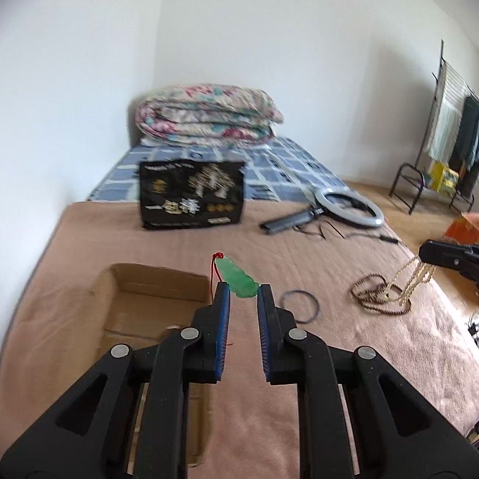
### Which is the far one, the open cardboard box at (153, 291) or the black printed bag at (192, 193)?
The black printed bag

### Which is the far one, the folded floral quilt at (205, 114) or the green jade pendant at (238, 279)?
The folded floral quilt

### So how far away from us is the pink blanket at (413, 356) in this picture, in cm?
27.4cm

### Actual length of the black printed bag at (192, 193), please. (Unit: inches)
8.9in

